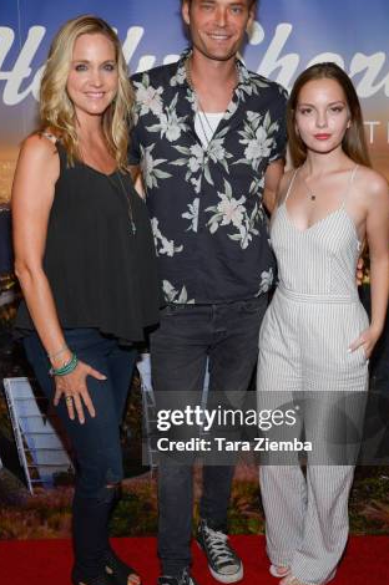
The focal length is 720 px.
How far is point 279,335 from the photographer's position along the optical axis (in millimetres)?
2156

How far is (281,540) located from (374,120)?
1504 millimetres

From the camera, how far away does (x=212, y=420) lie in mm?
2531

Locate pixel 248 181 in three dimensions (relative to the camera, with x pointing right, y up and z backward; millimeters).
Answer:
(162, 334, -2167)

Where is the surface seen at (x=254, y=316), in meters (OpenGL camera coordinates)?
(0.19, -0.08, -2.28)

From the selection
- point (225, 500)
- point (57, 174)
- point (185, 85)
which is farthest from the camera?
point (225, 500)

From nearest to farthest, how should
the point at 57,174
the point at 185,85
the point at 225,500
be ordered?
the point at 57,174 → the point at 185,85 → the point at 225,500

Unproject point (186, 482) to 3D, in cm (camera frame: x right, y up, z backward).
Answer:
(-2, -58, -221)

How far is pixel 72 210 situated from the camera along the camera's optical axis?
1.86 metres

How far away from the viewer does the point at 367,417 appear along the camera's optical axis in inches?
110

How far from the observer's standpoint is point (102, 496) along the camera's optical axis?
2.09 metres

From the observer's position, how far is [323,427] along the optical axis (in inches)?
85.6

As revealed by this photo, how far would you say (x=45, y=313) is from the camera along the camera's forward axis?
183 cm

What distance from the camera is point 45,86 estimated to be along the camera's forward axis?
1862 millimetres

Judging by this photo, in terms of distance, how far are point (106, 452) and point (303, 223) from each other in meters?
0.86

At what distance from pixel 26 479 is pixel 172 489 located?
0.90m

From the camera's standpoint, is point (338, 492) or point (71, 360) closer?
point (71, 360)

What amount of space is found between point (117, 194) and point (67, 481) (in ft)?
4.60

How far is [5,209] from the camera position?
2.66 metres

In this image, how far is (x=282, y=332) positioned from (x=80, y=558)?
0.92 m

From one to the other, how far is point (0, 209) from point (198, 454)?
3.87ft

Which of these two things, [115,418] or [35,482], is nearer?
[115,418]

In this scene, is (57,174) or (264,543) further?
(264,543)
